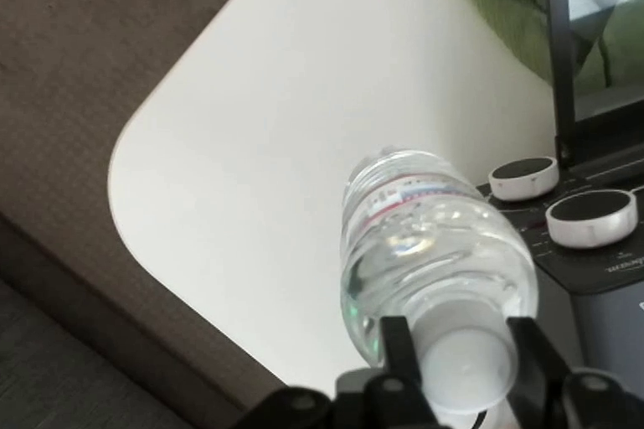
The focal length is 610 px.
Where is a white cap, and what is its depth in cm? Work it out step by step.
Position in the image: (461, 336)
Edges: (455, 300), (477, 412)
Apparent size = sqrt((477 - 455)**2 + (412 - 300)**2) = 114 px
Actual size ~ 2.9 cm
Depth = focal length * actual size / apparent size = 610 * 2.9 / 114 = 15.5 cm
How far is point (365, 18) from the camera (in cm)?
41.4
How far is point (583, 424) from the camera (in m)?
0.111
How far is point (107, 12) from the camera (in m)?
1.075
